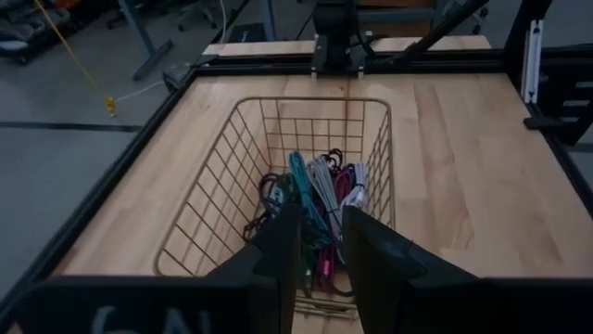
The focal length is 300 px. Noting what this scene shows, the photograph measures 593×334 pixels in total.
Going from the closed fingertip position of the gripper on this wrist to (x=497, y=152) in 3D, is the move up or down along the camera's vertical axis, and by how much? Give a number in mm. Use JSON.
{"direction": "up", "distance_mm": 48}

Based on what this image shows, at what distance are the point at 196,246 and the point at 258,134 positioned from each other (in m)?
0.249

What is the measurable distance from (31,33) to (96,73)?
132.7cm

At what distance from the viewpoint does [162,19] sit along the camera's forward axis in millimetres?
3664

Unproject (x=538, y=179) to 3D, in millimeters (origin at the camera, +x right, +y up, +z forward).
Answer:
(362, -14, 447)

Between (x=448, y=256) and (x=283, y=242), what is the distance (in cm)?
37.4

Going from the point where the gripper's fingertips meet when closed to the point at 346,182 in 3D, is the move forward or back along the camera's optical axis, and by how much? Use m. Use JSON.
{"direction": "forward", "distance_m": 0.334}

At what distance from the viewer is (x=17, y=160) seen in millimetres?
2024

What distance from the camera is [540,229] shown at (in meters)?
0.391

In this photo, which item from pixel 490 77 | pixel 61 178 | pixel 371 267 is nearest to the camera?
pixel 371 267

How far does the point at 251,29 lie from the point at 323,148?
2.584 metres

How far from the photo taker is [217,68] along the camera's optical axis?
769 millimetres

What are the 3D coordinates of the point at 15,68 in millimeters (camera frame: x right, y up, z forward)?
(-2982, 1071, 3130)

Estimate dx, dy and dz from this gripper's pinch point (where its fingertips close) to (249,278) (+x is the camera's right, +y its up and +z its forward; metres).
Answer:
(-0.020, -0.002, -0.051)

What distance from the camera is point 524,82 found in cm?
58.3

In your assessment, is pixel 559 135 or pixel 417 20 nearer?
pixel 559 135

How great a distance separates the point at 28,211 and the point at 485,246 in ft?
7.196

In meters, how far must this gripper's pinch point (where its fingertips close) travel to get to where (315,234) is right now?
0.275

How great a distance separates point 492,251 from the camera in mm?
378

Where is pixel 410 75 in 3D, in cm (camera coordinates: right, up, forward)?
(25.2, 21.3, 67.6)

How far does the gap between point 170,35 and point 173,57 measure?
0.530 meters

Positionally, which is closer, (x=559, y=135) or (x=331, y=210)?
(x=331, y=210)

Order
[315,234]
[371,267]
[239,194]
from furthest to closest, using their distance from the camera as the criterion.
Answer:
[239,194] → [315,234] → [371,267]

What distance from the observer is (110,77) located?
2.741 m

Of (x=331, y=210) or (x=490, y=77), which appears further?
(x=490, y=77)

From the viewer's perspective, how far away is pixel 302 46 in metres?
0.820

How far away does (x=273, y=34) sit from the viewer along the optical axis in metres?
2.583
